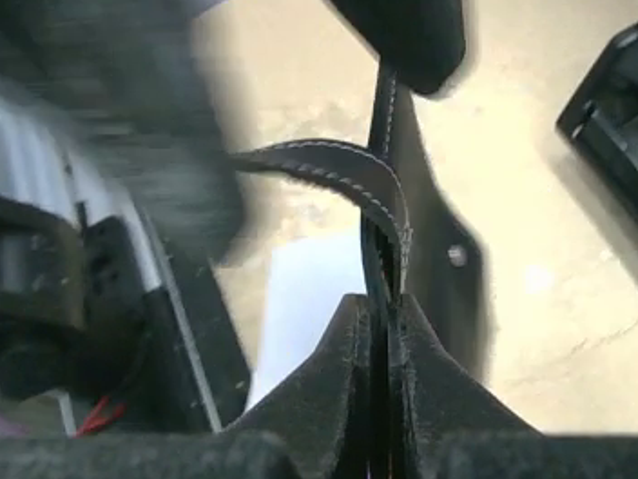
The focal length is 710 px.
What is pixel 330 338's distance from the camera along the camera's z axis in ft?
0.382

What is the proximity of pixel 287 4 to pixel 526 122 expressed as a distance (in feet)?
0.735

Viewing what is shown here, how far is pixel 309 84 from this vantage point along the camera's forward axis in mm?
525

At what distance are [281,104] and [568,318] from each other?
0.258 metres

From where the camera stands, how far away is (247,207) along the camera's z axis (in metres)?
0.086

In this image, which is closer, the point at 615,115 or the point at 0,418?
the point at 615,115

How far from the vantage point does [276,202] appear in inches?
19.43

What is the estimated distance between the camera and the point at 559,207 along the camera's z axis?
0.420 m

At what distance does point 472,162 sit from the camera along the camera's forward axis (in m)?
0.452

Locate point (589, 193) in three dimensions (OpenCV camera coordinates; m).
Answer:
(0.164, -0.028, 0.417)

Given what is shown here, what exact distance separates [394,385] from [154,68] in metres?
0.050

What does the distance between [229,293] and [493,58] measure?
239 millimetres

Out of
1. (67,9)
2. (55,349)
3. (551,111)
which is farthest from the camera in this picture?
(551,111)

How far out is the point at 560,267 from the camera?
1.331 ft

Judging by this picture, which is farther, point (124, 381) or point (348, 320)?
point (124, 381)

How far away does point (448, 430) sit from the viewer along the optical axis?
0.258 ft

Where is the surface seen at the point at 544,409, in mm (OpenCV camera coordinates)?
(123, 92, 379)

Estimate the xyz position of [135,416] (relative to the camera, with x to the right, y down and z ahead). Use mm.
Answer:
(-113, 110, 455)

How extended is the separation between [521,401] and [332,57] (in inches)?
11.20

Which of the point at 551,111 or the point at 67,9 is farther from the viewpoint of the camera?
the point at 551,111

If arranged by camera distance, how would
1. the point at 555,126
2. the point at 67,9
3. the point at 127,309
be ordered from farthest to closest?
1. the point at 127,309
2. the point at 555,126
3. the point at 67,9

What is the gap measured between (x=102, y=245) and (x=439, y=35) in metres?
0.438

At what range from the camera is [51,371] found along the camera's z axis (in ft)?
1.299
